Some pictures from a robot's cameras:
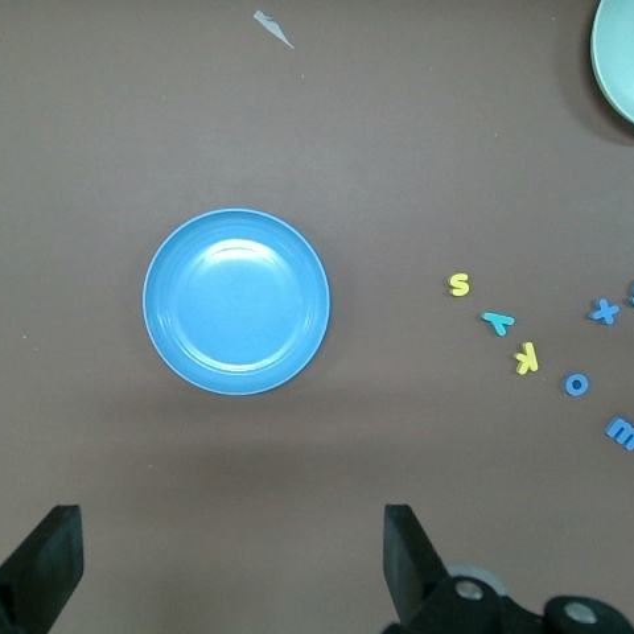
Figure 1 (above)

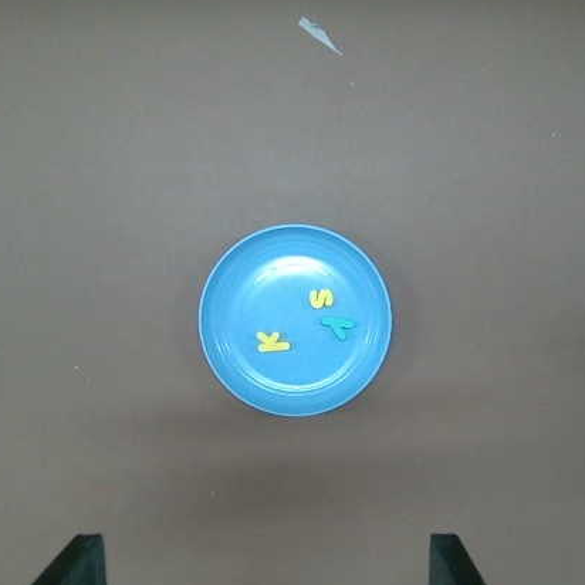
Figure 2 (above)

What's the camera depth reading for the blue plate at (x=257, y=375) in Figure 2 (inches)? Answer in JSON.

{"answer_in": 23.1}

